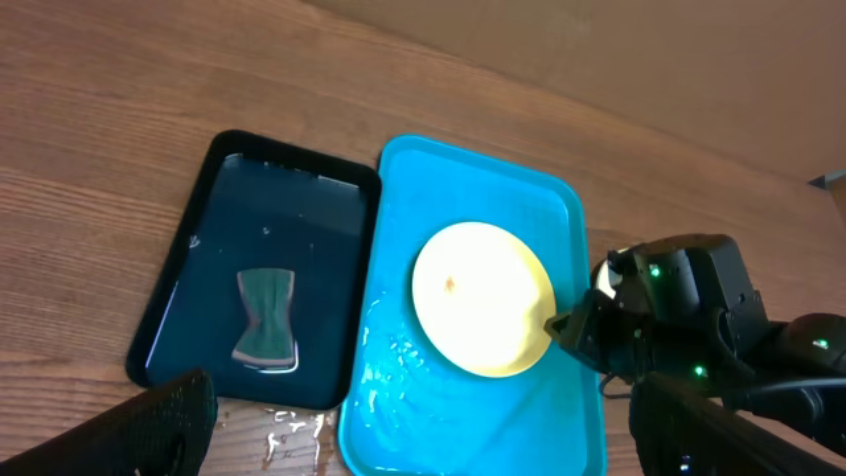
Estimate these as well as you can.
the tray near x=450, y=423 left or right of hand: right
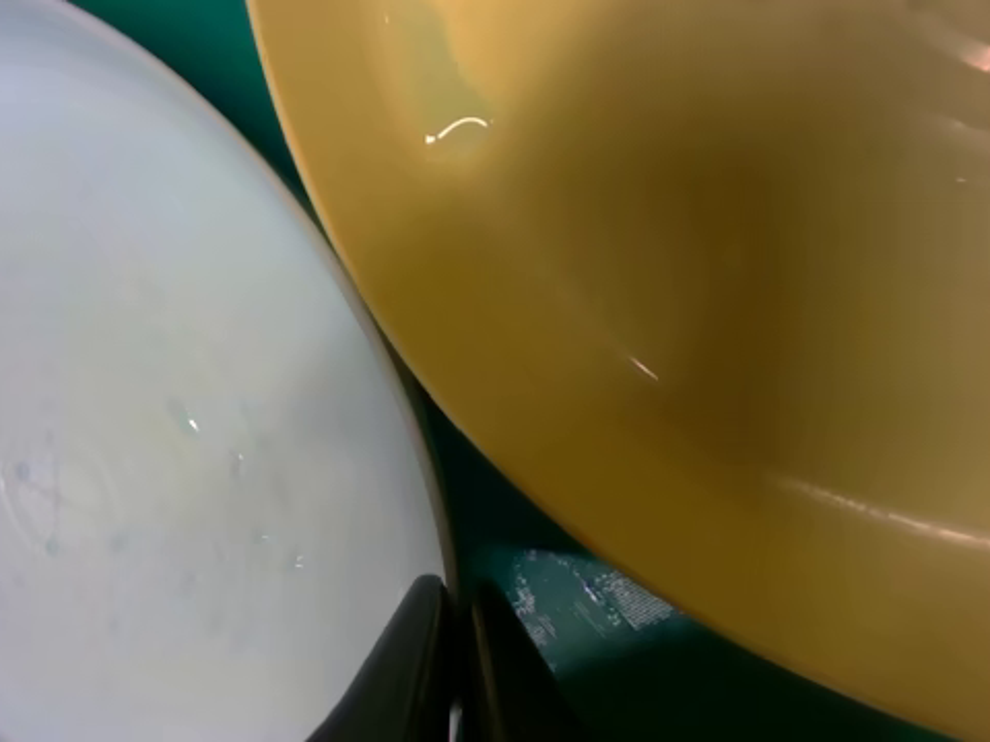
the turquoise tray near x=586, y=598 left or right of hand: right
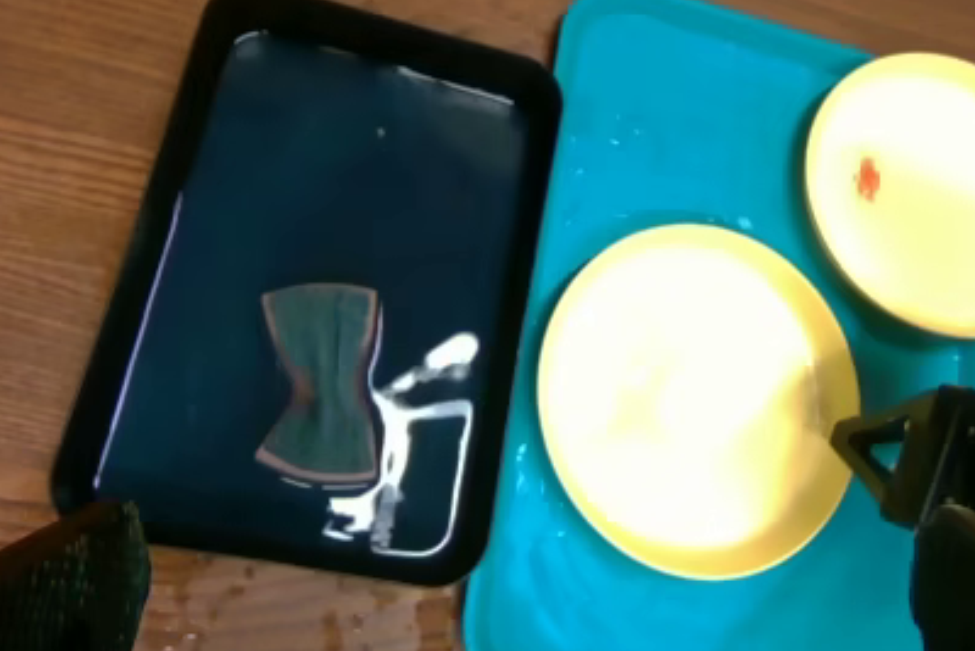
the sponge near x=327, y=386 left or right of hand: left
